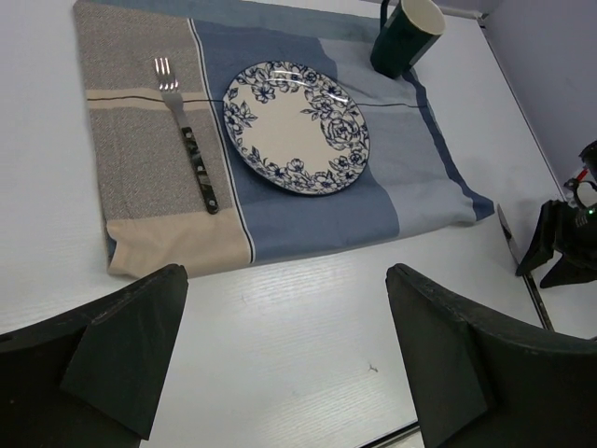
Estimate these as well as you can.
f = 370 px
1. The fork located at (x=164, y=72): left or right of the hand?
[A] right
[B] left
[B] left
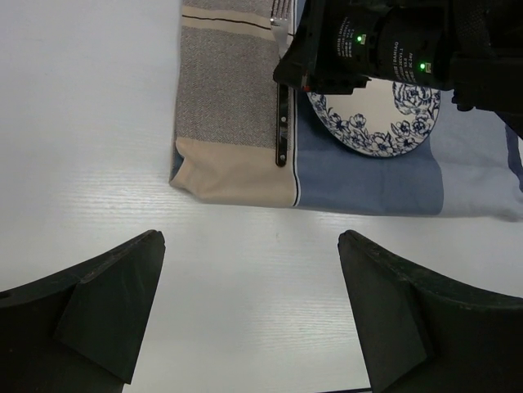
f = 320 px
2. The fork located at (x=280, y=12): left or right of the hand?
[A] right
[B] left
[A] right
